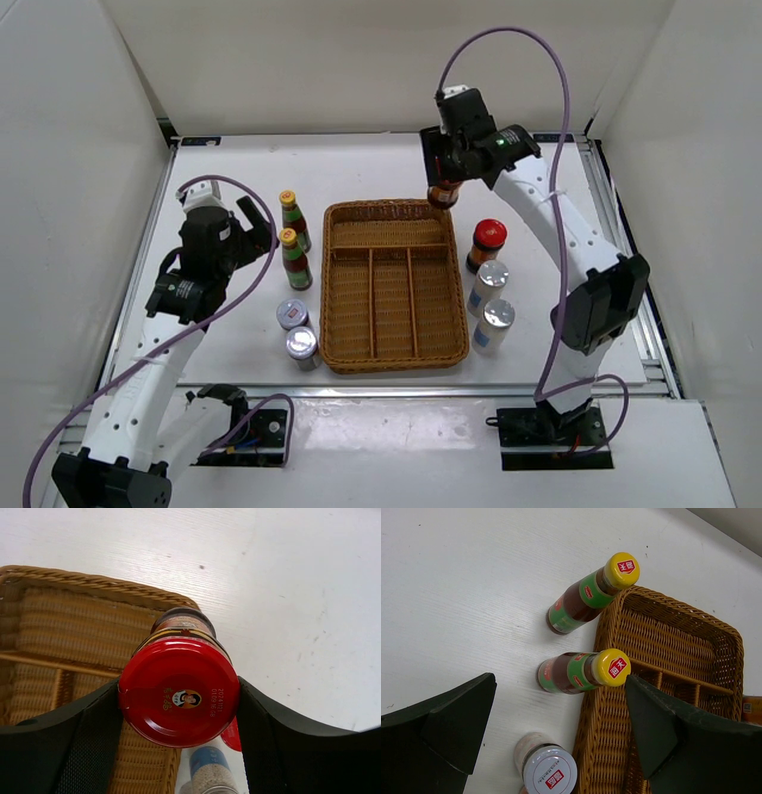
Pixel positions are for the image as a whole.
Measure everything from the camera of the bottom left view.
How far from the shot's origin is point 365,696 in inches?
16.68

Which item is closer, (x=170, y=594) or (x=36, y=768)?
(x=36, y=768)

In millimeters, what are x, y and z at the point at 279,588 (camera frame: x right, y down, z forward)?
(151, -112, 394)

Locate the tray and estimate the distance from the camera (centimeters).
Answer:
(60, 627), 36.7 centimeters

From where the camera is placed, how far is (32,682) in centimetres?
37.1

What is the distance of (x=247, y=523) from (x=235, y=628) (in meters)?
0.174

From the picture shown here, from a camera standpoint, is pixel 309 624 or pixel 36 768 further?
pixel 309 624

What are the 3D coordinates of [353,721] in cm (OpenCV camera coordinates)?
(30.2, 12.4, 42.6)

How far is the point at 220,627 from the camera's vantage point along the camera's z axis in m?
0.392

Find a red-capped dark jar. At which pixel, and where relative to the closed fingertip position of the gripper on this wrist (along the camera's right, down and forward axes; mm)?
(179, 693), offset (0, 3, -29)

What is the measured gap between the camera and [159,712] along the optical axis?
12.4 cm

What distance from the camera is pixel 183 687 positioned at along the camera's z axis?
120 millimetres

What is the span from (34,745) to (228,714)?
91 millimetres

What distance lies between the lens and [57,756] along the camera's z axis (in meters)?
0.071

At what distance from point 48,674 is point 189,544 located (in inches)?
12.16

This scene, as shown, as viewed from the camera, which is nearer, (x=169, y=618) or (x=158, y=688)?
(x=158, y=688)

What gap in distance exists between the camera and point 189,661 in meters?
0.115

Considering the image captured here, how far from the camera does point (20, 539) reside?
1.171 feet

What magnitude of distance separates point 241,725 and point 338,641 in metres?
0.375
